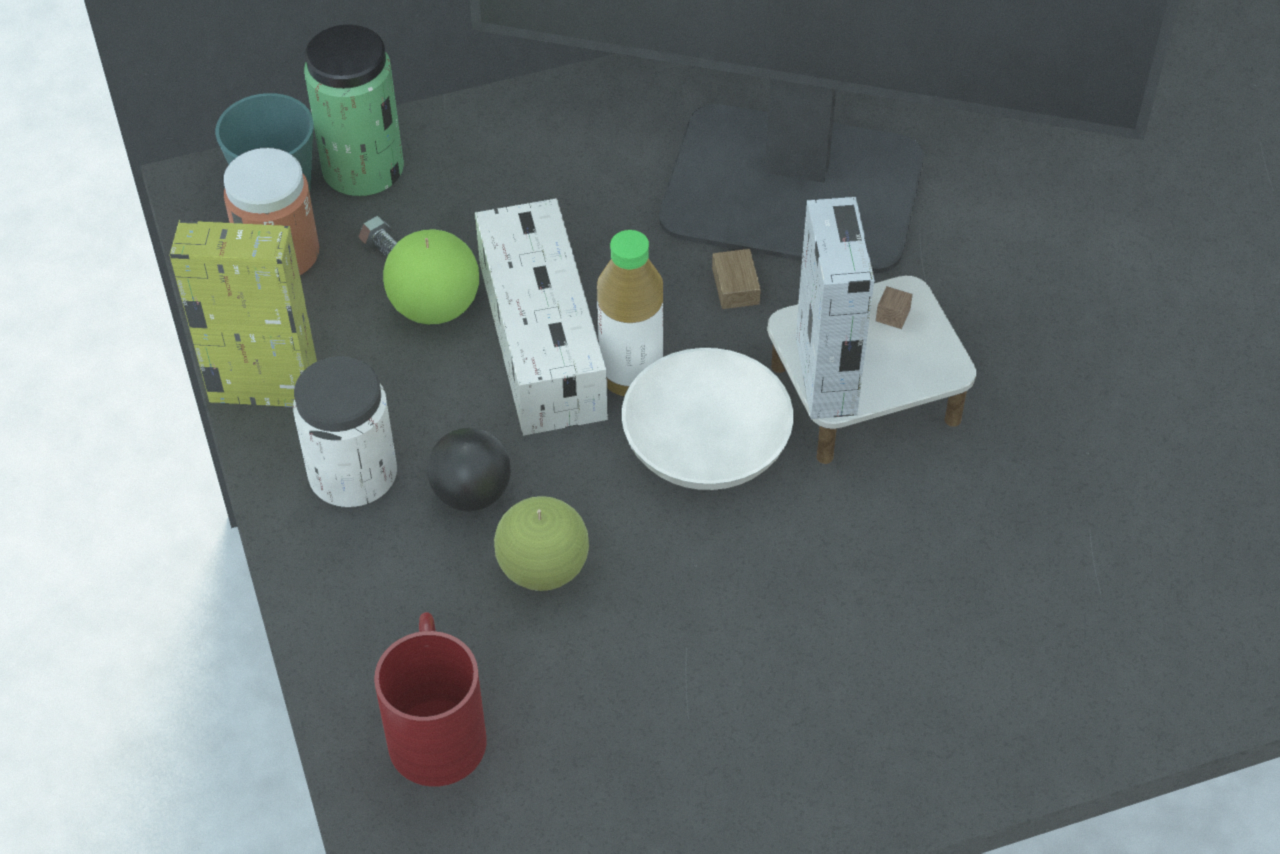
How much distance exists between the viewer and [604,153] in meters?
1.940

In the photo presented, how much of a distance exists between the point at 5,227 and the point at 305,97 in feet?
3.320

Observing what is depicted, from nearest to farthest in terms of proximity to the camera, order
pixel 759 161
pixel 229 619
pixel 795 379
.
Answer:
pixel 795 379
pixel 759 161
pixel 229 619

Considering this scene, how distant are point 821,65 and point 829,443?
32.9cm

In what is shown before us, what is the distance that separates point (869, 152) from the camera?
1925 mm

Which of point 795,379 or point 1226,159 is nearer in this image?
point 795,379

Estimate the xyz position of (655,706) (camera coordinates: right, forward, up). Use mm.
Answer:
(12, 1586, -211)

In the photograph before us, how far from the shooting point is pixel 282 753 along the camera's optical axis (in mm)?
2502

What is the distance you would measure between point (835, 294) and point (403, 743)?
1.490ft

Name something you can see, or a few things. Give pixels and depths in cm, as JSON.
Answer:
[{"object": "mug", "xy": [428, 689], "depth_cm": 157.1}]

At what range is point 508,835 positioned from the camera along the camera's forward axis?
1.522 m

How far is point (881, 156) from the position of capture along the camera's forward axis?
1.922m

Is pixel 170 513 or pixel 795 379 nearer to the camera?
pixel 795 379

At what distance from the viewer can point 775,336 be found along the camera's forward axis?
5.666 ft

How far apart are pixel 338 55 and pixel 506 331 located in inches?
11.66

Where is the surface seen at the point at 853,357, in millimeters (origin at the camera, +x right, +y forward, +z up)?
(164, 1616, 53)

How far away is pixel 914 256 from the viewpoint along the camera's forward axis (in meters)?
1.861

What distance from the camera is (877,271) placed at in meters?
1.845
